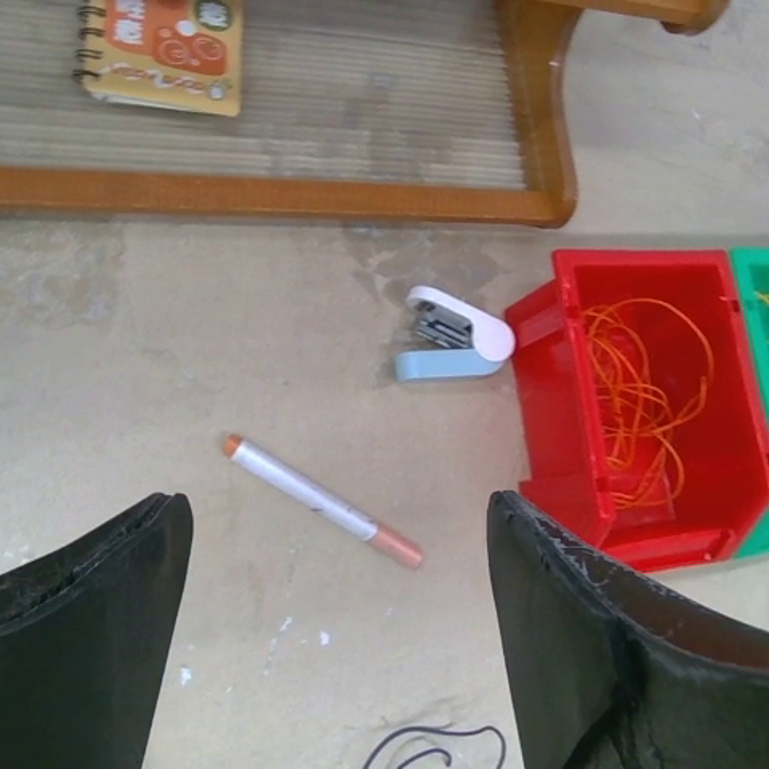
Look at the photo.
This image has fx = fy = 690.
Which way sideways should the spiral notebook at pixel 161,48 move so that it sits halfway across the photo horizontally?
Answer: right
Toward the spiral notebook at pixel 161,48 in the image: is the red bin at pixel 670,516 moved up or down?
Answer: up
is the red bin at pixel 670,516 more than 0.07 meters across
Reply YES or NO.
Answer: YES
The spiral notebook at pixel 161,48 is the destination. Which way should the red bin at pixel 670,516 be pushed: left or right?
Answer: left
